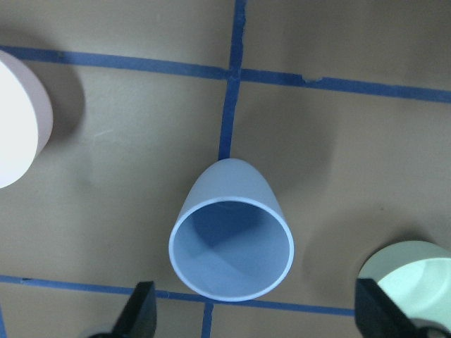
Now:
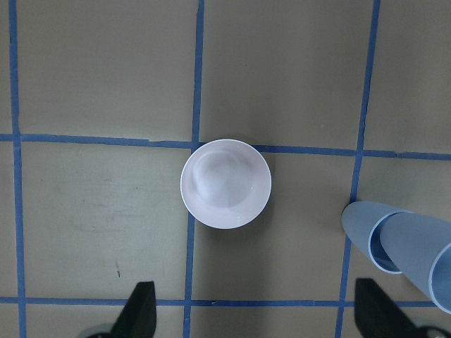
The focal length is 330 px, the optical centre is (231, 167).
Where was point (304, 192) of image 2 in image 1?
[139, 137]
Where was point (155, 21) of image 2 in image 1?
out of view
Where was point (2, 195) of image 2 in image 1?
out of view
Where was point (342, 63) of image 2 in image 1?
out of view
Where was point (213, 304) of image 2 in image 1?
[23, 282]
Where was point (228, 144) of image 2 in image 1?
out of view
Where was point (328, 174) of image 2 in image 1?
[177, 109]
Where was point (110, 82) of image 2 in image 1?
out of view
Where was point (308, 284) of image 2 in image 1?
[159, 269]
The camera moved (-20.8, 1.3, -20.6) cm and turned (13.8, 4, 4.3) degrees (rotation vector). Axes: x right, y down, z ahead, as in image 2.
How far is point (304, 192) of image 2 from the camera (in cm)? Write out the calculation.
Match in image 1: (139, 137)
Lens distortion: small
Without the rotation = (139, 137) rotated by (-13.8, -4, -4.3) degrees = (113, 225)
Parallax in x = 113 − 304 = -191 px
Pixels from centre = 113 − 231 = -118 px
Depth = (focal length × move right − pixels from centre × move ahead) / parallax = (330 × (-20.8) − (-118) × (-20.6)) / (-191) = (-6864 − 2430.8) / (-191) = -9294.8 / (-191) = 48.7 cm
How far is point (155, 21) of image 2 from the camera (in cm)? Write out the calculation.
Match in image 1: out of view, so can't triangulate
Estimated depth ≈ 42.7 cm
